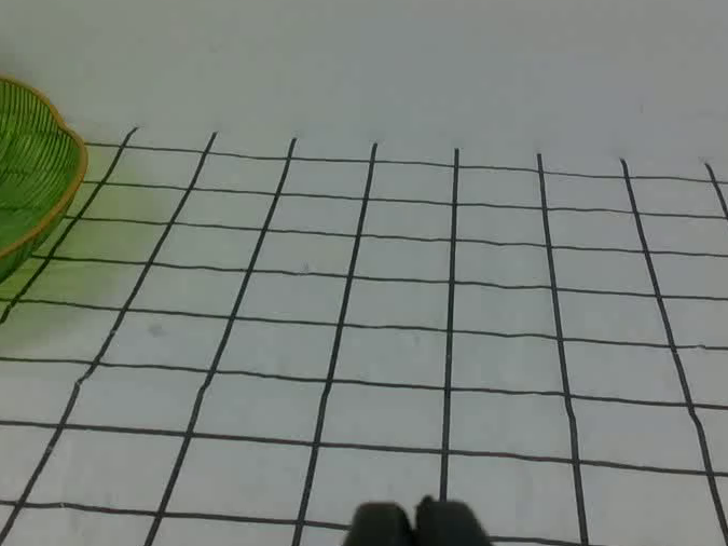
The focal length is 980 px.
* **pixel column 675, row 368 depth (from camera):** 39.9 cm
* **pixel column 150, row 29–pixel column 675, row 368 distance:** 34.6 cm
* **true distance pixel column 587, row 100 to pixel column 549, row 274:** 14.7 cm
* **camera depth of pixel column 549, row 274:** 46.1 cm
